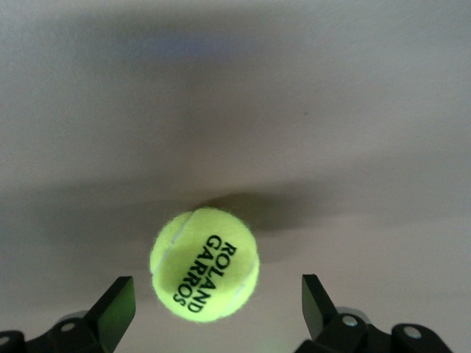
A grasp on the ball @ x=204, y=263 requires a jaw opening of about 6.6 cm.
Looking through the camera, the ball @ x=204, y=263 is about 15.9 cm away.
